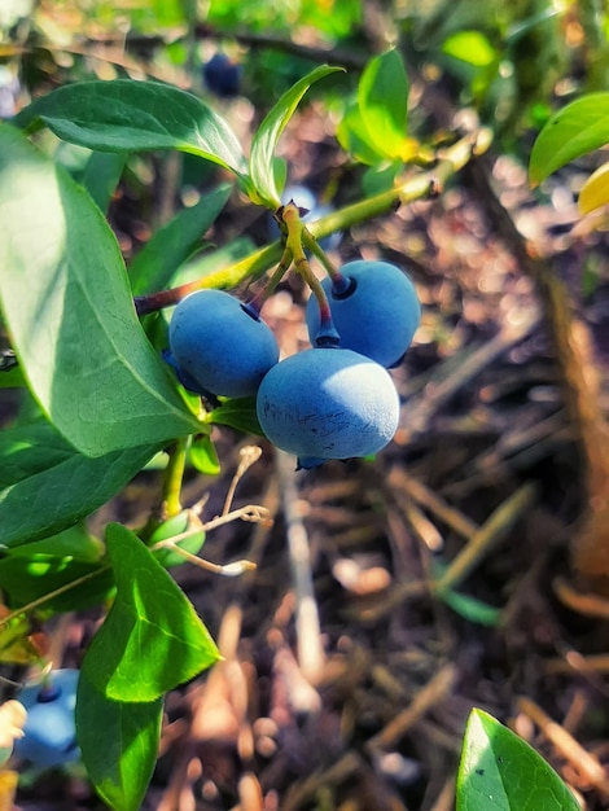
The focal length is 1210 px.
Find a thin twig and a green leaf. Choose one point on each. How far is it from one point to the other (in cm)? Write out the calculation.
Thin twig: at (299, 573), depth ~ 22.5 cm
Green leaf: at (135, 121), depth ~ 13.4 cm
Difference in the image plane ~ 6.5 cm
Depth difference = 22.5 - 13.4 = 9.1 cm
Straight-line distance = sqrt(difference in the image plane**2 + depth difference**2) = sqrt(6.5**2 + 9.1**2) = 11.2 cm
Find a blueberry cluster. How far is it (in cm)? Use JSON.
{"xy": [314, 377], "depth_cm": 12.4}
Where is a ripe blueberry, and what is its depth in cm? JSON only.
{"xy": [328, 406], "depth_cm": 12.4}
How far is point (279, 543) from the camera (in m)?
0.235
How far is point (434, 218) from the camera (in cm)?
28.8
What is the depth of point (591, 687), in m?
0.211
